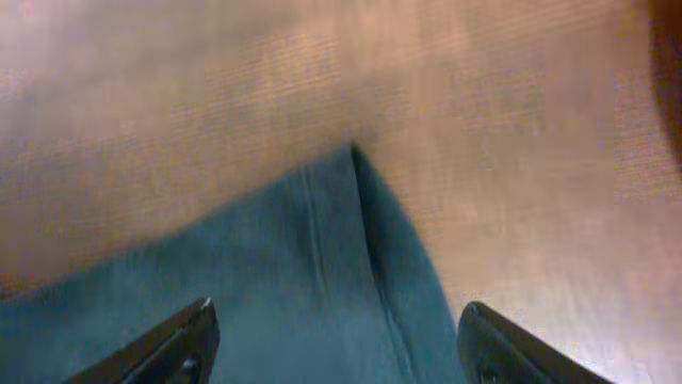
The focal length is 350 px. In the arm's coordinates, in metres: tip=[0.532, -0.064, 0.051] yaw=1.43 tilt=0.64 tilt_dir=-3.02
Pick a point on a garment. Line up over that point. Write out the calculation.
Garment: pixel (306, 262)
Where the gripper would land: (363, 294)
Offset right in the picture ≈ -0.026 m
Offset up in the picture ≈ 0.013 m
Picture right, in the arm's axes = (cos(yaw), sin(yaw)) = (cos(1.43), sin(1.43)) = (0.140, 0.990)
Picture up, in the arm's axes = (-sin(yaw), cos(yaw)) = (-0.990, 0.140)
Move = offset right × picture right + offset up × picture up = -0.026 × (0.140, 0.990) + 0.013 × (-0.990, 0.140) = (-0.017, -0.024) m
Target = tip + move = (0.532, -0.064) + (-0.017, -0.024) = (0.515, -0.088) m
Distance to move = √((-0.017)² + (-0.024)²) = 0.029 m
Lined up to begin with (within 0.02 m)? 0.029 ≥ 0.02, so no
